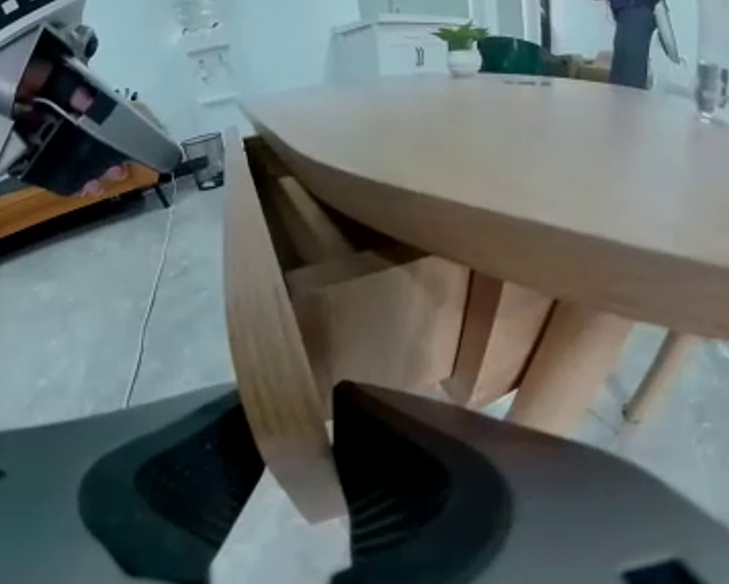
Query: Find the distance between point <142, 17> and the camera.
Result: It's about 1011mm away.
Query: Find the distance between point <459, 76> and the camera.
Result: It's about 438mm away.
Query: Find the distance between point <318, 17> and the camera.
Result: It's about 1560mm away.
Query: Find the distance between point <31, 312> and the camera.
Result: It's about 653mm away.
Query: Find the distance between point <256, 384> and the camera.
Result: It's about 79mm away.
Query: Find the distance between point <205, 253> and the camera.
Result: It's about 903mm away.
